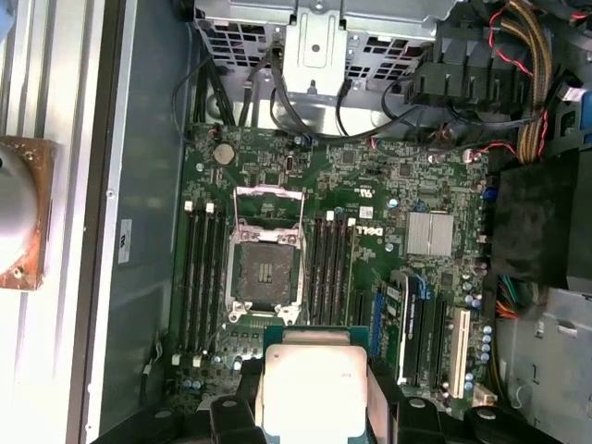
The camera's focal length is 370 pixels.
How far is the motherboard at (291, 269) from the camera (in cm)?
36.9
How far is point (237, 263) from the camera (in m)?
0.362
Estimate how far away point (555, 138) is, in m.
0.308
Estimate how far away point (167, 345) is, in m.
0.358
